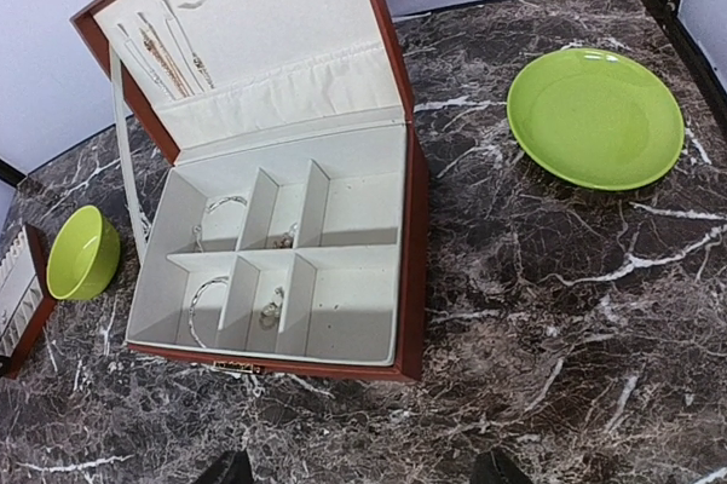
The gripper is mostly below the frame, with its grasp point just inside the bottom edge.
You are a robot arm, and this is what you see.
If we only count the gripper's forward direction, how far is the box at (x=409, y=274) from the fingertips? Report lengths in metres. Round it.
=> 0.16 metres
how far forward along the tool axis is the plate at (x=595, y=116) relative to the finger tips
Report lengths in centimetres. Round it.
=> 25 centimetres
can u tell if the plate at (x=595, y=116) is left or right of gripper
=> Right
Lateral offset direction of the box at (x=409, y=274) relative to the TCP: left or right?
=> Right
